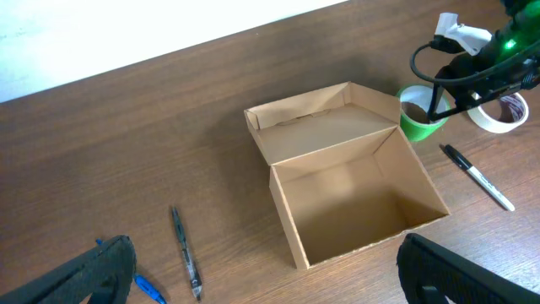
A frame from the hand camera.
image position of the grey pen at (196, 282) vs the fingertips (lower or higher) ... lower
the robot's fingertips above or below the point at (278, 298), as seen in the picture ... above
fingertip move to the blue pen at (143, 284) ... left by 180mm, down by 265mm, forward by 192mm
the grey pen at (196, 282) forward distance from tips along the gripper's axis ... 195mm
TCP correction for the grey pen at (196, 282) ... left by 106mm, down by 263mm
